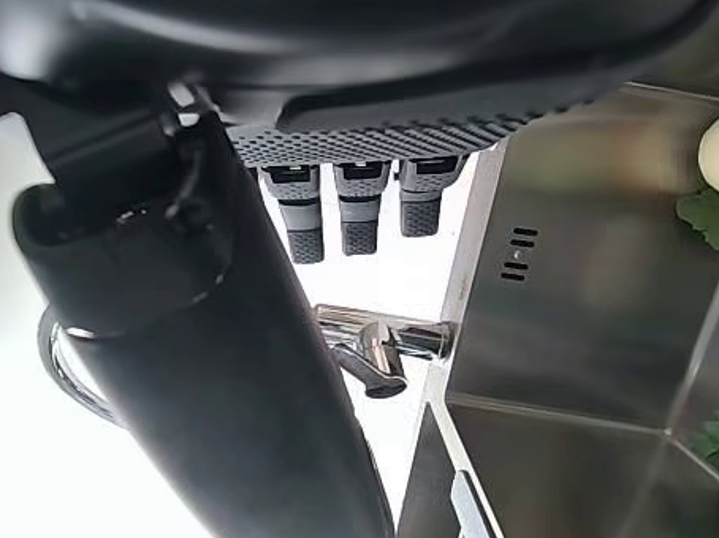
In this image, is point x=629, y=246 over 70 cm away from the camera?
no
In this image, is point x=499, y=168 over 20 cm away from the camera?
yes
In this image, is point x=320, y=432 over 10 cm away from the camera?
no
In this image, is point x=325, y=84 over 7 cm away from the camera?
no
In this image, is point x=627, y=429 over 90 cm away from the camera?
no
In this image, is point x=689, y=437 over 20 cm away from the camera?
yes
